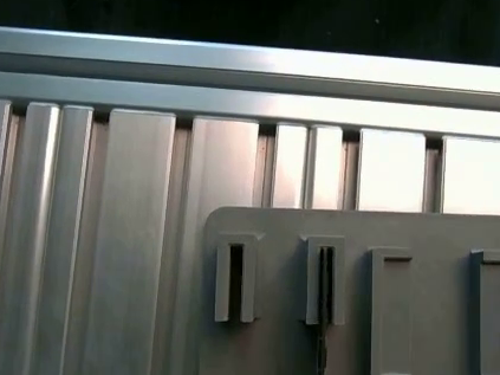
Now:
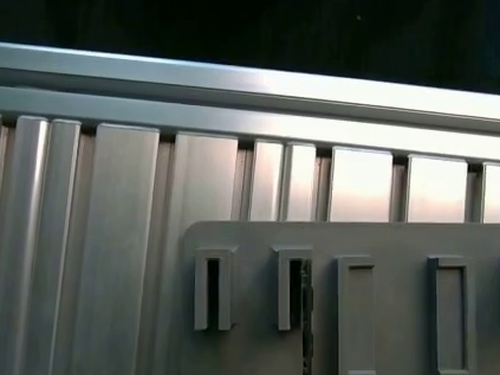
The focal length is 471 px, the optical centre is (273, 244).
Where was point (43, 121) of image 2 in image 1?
[54, 107]
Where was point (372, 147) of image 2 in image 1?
[403, 129]
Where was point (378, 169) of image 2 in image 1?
[411, 154]
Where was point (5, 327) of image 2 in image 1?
[14, 323]
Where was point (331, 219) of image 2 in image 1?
[360, 208]
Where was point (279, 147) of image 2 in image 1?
[303, 131]
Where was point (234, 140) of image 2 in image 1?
[255, 124]
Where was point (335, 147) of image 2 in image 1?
[363, 130]
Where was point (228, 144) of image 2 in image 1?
[248, 129]
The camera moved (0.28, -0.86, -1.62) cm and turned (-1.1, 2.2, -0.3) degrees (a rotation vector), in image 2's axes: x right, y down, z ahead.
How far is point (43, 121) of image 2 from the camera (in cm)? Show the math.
In image 1: (54, 107)
Lens distortion: small
With the camera's turn undone = (54, 107) rotated by (1.1, -2.2, 0.3) degrees = (31, 93)
Shift in y = 93 - 121 = -28 px
Pixels from centre = 93 - 244 = -151 px
Depth = (focal length * move down - pixels from centre * move ahead) / shift = (471 * (-0.86) - (-151) * (-1.62)) / (-28) = (-405.06 - 244.62) / (-28) = -649.68 / (-28) = 23.2 cm
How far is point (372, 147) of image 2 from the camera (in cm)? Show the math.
In image 1: (403, 129)
Lens distortion: small
With the camera's turn undone = (403, 129) rotated by (1.1, -2.2, 0.3) degrees = (385, 121)
Shift in y = 121 - 147 = -26 px
Pixels from centre = 121 - 244 = -123 px
Depth = (focal length * move down - pixels from centre * move ahead) / shift = (471 * (-0.86) - (-123) * (-1.62)) / (-26) = (-405.06 - 199.26) / (-26) = -604.32 / (-26) = 23.2 cm
